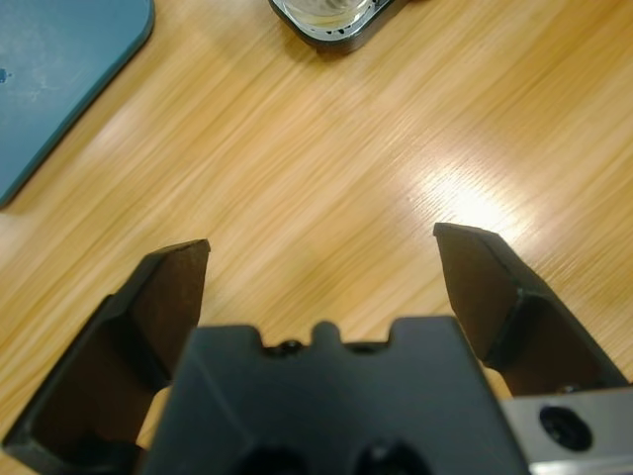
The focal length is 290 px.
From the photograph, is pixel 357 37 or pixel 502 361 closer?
pixel 502 361

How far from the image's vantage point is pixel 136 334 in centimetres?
7.7

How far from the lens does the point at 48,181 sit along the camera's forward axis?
0.789ft

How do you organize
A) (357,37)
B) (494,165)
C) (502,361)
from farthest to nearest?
(494,165), (357,37), (502,361)

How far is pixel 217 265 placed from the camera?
0.239 m

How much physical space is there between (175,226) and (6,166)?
0.513ft

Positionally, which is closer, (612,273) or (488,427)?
(488,427)

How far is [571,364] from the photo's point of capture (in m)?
0.064

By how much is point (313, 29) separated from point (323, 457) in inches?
9.50

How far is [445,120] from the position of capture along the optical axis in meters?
0.223

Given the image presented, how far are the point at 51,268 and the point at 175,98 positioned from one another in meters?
0.177

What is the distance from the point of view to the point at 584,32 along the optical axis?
0.701 feet

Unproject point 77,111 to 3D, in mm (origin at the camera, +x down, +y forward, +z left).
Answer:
(-115, 229, 195)

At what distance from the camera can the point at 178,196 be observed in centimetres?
23.7

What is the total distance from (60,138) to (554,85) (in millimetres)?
393

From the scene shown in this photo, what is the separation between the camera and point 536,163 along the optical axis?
22.2 centimetres

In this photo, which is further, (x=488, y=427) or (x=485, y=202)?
(x=485, y=202)

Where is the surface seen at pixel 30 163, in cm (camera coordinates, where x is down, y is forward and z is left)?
(-7.5, 22.9, 23.5)

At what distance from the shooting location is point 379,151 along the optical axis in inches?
8.95

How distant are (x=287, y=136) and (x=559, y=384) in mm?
221

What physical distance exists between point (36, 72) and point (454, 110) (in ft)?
1.118

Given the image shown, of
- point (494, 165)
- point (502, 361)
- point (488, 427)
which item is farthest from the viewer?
point (494, 165)

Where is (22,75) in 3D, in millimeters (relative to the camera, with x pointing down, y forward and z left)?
(-152, 233, 253)
